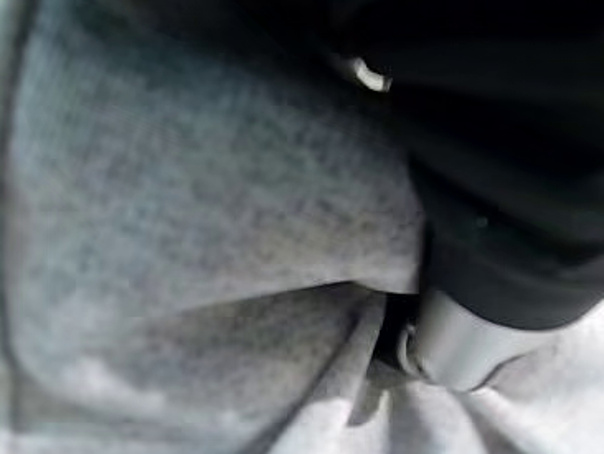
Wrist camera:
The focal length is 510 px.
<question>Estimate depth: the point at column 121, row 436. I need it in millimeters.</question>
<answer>90</answer>
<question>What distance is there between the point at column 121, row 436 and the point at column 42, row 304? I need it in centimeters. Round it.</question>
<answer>3</answer>
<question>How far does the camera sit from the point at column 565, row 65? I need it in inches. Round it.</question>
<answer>2</answer>
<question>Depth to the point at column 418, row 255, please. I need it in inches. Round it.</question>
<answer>3</answer>
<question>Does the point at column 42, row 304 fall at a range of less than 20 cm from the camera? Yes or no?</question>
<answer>yes</answer>
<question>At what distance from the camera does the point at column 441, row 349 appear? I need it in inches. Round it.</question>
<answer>3</answer>
